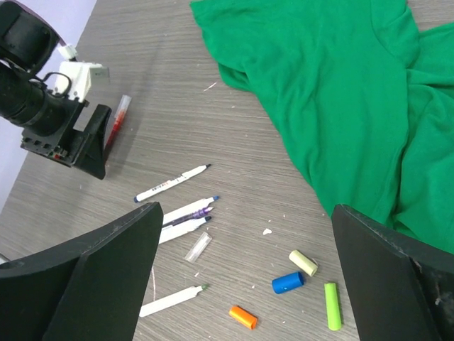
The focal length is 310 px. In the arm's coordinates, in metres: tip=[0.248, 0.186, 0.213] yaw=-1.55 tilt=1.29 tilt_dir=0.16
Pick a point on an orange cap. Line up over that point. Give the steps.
Orange cap: at (240, 315)
Where the gripper would land: (333, 257)
Error right in the image: about -0.104 m
Error up in the image: about -0.056 m
Image right, in the arm's axes = (cos(yaw), sin(yaw)) = (cos(-1.55), sin(-1.55)) = (0.021, -1.000)
Image up, in the arm's axes = (-sin(yaw), cos(yaw)) = (1.000, 0.021)
Move = error right * image right + error up * image up = -0.104 * (0.021, -1.000) + (-0.056) * (1.000, 0.021) = (-0.058, 0.103) m
Target = tip + move = (0.248, 0.186) + (-0.058, 0.103) = (0.190, 0.289) m
Length of the move = sqrt((-0.058)^2 + 0.103^2) = 0.118 m
Lined up to begin with (within 0.02 m)? 0.118 >= 0.02, so no
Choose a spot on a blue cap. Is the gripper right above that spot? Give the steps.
Blue cap: at (289, 282)
Where the gripper would land: (333, 257)
Error right in the image: about -0.047 m
Error up in the image: about -0.024 m
Image right, in the arm's axes = (cos(yaw), sin(yaw)) = (cos(-1.55), sin(-1.55)) = (0.021, -1.000)
Image up, in the arm's axes = (-sin(yaw), cos(yaw)) = (1.000, 0.021)
Move = error right * image right + error up * image up = -0.047 * (0.021, -1.000) + (-0.024) * (1.000, 0.021) = (-0.025, 0.046) m
Target = tip + move = (0.248, 0.186) + (-0.025, 0.046) = (0.223, 0.232) m
Length of the move = sqrt((-0.025)^2 + 0.046^2) = 0.052 m
Lined up (within 0.02 m)? 0.052 >= 0.02, so no
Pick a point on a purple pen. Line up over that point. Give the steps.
Purple pen: at (201, 213)
Where the gripper would land: (333, 257)
Error right in the image: about -0.161 m
Error up in the image: about 0.063 m
Image right, in the arm's axes = (cos(yaw), sin(yaw)) = (cos(-1.55), sin(-1.55)) = (0.021, -1.000)
Image up, in the arm's axes = (-sin(yaw), cos(yaw)) = (1.000, 0.021)
Move = error right * image right + error up * image up = -0.161 * (0.021, -1.000) + 0.063 * (1.000, 0.021) = (0.060, 0.162) m
Target = tip + move = (0.248, 0.186) + (0.060, 0.162) = (0.308, 0.348) m
Length of the move = sqrt(0.060^2 + 0.162^2) = 0.173 m
Lined up to begin with (within 0.02 m)? 0.173 >= 0.02, so no
